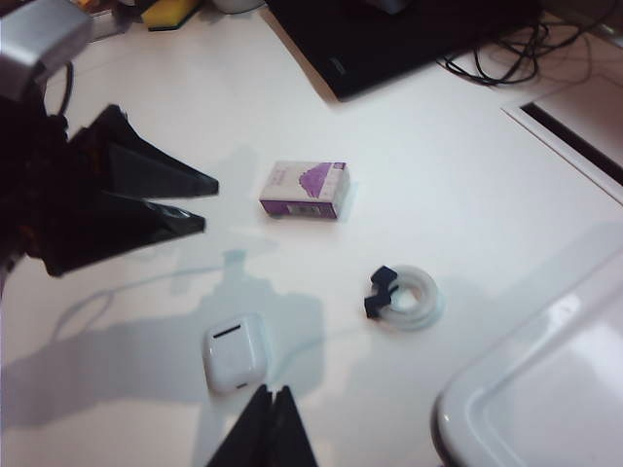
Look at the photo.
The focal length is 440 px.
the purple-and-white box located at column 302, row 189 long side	0.080 metres
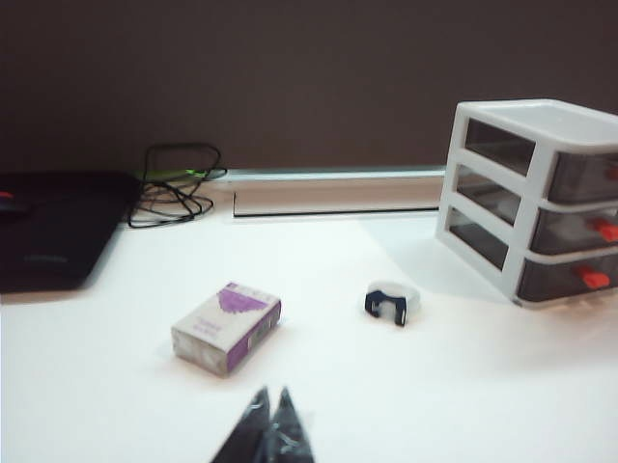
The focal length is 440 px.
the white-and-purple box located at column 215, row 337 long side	0.078 metres
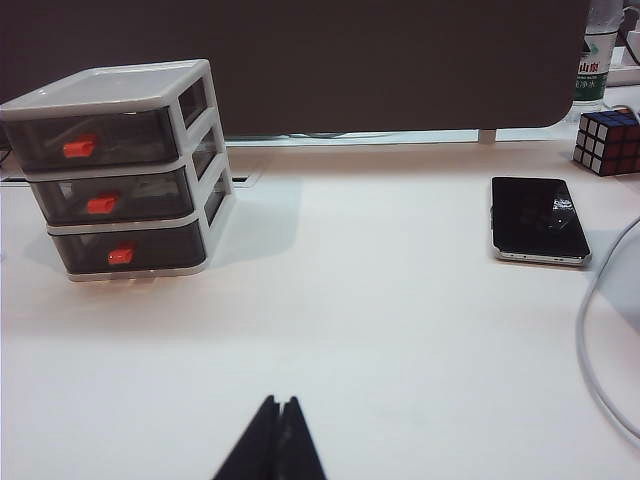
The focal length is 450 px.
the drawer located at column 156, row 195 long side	0.124 metres
